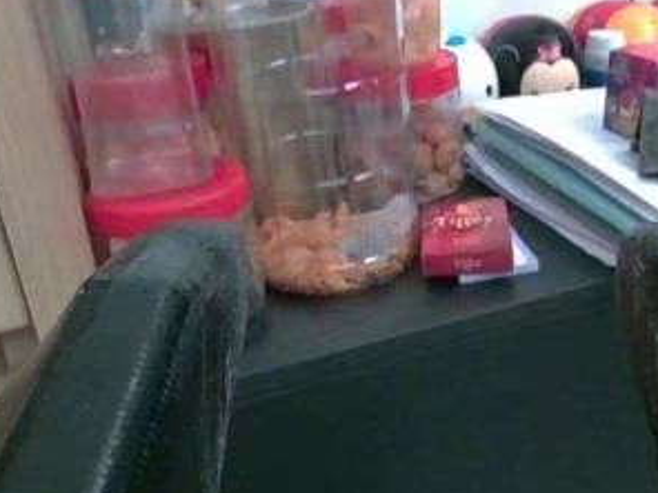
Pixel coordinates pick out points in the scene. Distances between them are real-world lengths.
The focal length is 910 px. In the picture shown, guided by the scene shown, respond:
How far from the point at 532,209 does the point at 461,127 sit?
4.76 inches

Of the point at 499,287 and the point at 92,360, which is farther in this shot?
the point at 499,287

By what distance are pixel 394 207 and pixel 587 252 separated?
5.81 inches

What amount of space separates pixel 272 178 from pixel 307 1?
12.9 centimetres

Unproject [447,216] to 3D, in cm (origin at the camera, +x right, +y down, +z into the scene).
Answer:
(9.0, -2.4, 68.0)

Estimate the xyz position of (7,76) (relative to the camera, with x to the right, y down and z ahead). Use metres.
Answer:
(-0.107, -0.057, 0.301)

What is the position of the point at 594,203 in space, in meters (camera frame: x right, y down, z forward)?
(0.196, -0.033, 0.657)

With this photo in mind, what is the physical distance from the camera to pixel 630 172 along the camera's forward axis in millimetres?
643

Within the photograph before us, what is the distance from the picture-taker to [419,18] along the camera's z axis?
2.411 ft

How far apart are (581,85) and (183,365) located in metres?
0.888

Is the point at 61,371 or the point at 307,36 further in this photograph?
the point at 307,36

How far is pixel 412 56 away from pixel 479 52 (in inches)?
6.44

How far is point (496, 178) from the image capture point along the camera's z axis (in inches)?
30.62

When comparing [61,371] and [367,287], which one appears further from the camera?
[367,287]

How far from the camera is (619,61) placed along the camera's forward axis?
0.717 meters

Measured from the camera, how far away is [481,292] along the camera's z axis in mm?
632

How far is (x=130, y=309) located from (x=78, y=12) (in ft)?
1.617

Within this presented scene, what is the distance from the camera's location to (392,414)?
1.984 ft

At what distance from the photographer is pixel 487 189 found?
0.788m

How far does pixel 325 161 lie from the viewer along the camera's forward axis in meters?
0.637

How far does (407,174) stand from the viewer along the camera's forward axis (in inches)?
27.00
